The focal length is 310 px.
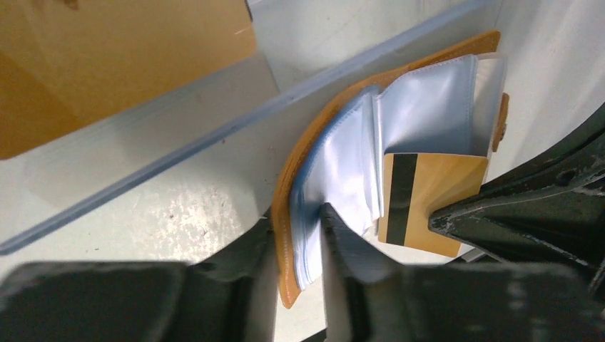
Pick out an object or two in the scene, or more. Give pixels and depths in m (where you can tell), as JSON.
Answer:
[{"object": "clear sleeve", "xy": [428, 107]}, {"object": "tan black-striped credit card", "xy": [428, 206], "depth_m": 0.187}]

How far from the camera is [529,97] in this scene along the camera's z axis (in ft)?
0.72

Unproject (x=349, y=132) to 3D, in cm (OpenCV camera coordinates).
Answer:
(2.0, -1.8, 14.0)

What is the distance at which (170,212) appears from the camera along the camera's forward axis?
0.13 meters

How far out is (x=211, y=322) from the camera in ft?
0.17

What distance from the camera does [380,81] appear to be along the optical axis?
13.9 cm

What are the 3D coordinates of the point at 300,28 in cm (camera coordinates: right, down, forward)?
(-0.2, -5.2, 11.1)

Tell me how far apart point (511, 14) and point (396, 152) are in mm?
95

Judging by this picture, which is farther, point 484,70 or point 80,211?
point 484,70

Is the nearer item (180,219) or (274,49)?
(274,49)

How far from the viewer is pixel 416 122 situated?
6.08 inches

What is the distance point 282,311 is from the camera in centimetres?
22.2

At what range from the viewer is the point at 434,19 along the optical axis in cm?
13.9

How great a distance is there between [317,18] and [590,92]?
29.0cm

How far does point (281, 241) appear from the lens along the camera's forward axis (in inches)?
5.31

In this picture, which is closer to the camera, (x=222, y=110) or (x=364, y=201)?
(x=222, y=110)

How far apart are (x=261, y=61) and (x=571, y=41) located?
8.74 inches

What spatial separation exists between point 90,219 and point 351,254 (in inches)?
3.83
